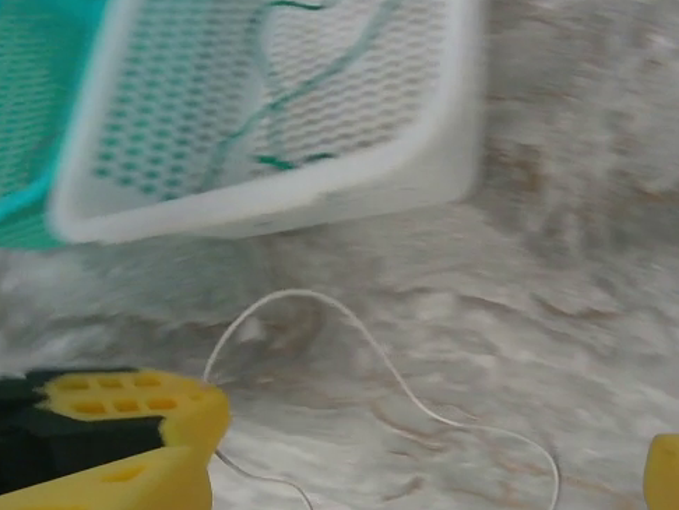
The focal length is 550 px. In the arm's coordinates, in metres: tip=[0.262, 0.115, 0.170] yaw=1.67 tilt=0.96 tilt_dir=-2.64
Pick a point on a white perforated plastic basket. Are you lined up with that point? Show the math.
White perforated plastic basket: pixel (186, 56)
Spot straight below the gripper: (617, 479)
Offset right in the picture ≈ -0.238 m
Offset up in the picture ≈ 0.285 m
Picture right, in the arm's axes = (cos(yaw), sin(yaw)) = (cos(1.67), sin(1.67)) = (-0.099, 0.995)
Picture up, in the arm's axes = (-sin(yaw), cos(yaw)) = (-0.995, -0.099)
Move = offset right × picture right + offset up × picture up = -0.238 × (-0.099, 0.995) + 0.285 × (-0.995, -0.099) = (-0.260, -0.265) m
New position = tip + move = (0.262, 0.115) + (-0.260, -0.265) = (0.002, -0.150) m
Distance to move = √((-0.260)² + (-0.265)²) = 0.371 m
Lined up (within 0.02 m)? 0.371 ≥ 0.02, so no
